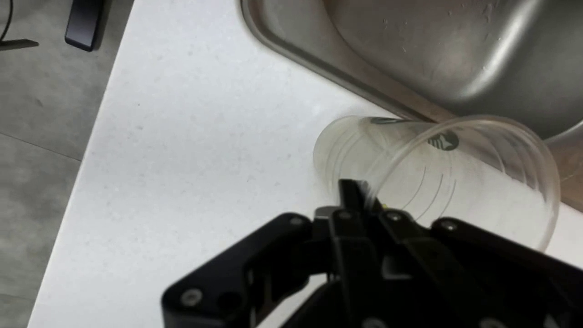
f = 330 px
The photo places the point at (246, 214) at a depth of 0.296 meters.
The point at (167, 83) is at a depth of 0.246 meters.
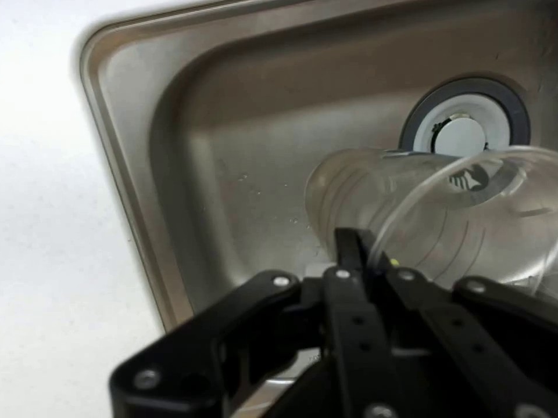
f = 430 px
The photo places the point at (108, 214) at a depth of 0.366 meters.
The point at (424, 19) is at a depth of 0.515 meters.
